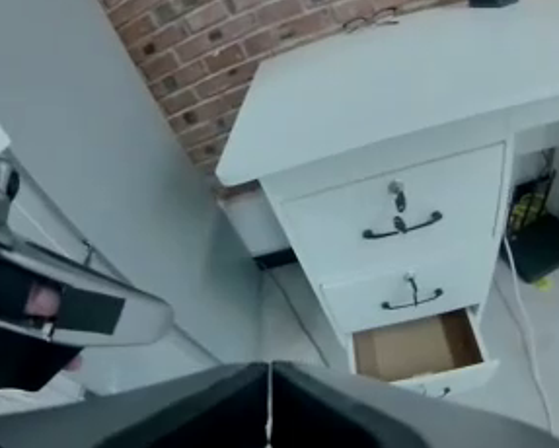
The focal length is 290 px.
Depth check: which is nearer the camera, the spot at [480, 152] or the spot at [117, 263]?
the spot at [480, 152]

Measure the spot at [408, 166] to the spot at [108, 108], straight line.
around 57.6 cm

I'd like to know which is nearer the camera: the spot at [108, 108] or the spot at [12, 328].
the spot at [12, 328]

